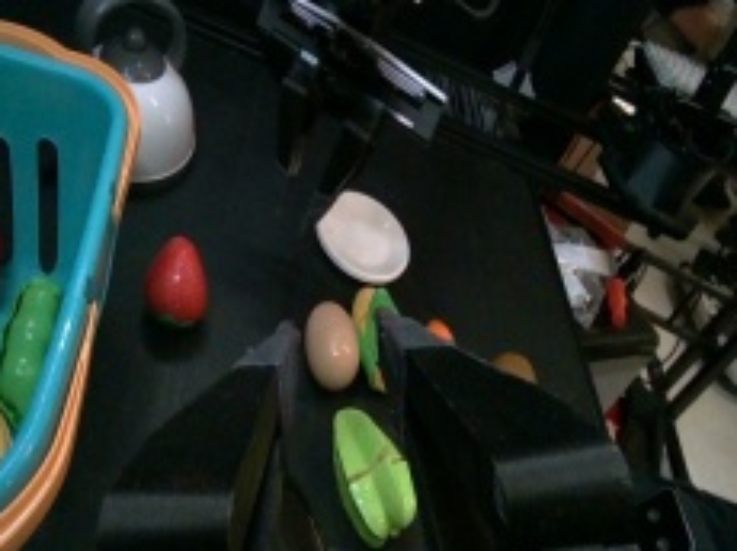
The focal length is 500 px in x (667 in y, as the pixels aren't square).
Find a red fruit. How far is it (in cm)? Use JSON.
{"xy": [177, 280], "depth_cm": 36.4}
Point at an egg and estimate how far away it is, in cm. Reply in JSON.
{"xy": [331, 341], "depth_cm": 38.9}
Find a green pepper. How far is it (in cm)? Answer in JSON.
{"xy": [27, 337], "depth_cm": 30.9}
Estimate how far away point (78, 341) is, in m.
0.215
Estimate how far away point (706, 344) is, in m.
1.418
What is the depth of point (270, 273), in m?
0.457
